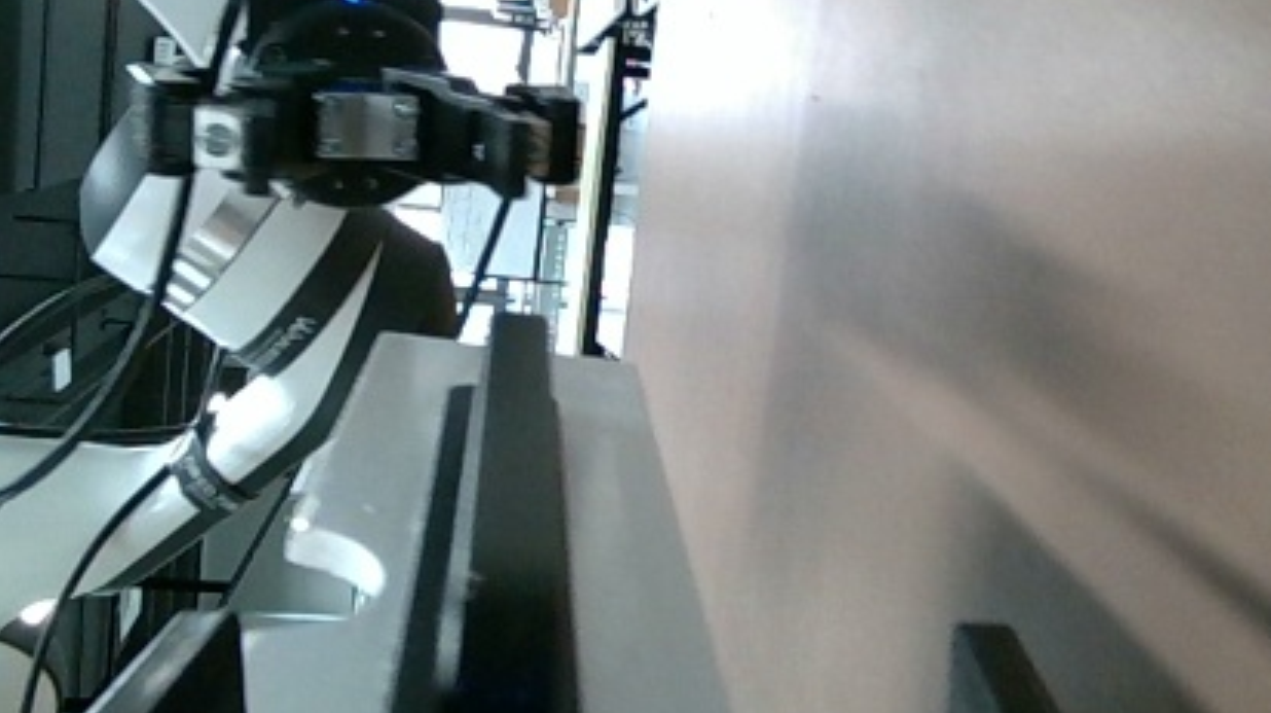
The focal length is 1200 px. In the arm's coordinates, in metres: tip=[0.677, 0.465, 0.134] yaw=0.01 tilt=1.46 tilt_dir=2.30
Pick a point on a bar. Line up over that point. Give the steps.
Bar: at (513, 652)
Where the gripper would land: (604, 643)
Offset right in the picture ≈ 0.011 m (as if seen from straight overhead; perspective puts the point's pixel left of the landing spot)
Offset up in the picture ≈ -0.006 m
Picture right, in the arm's axes = (cos(yaw), sin(yaw)) = (cos(0.01), sin(0.01)) = (1.000, 0.010)
Picture up, in the arm's axes = (-sin(yaw), cos(yaw)) = (-0.010, 1.000)
Move = offset right · picture right + offset up · picture up = 0.011 · (1.000, 0.010) + (-0.006) · (-0.010, 1.000) = (0.011, -0.006) m
Goal = tip + move = (0.677, 0.465) + (0.011, -0.006) = (0.688, 0.459) m
Length of the move = √(0.011² + (-0.006)²) = 0.013 m
Lined up before moving (within 0.02 m)? 0.013 < 0.02, so yes
